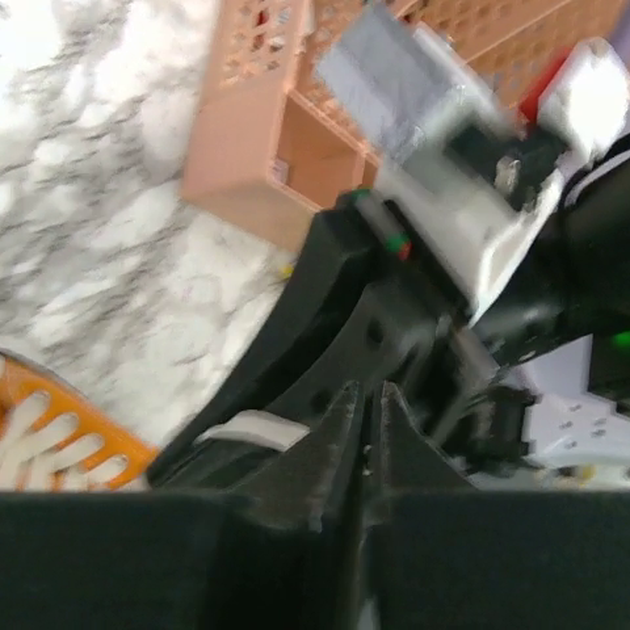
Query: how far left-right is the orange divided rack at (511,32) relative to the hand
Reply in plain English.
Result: Probably 105 mm to the right.
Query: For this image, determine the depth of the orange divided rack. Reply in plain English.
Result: It's about 477 mm away.
